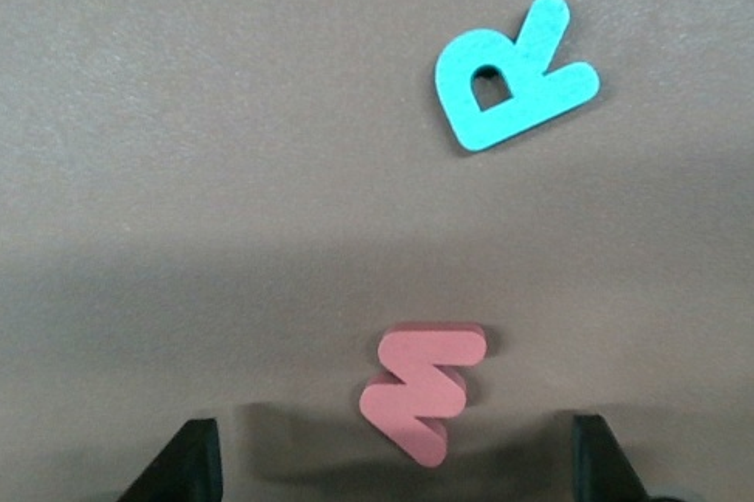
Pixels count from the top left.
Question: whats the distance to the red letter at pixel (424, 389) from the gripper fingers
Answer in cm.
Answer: 2.6cm in a straight line.

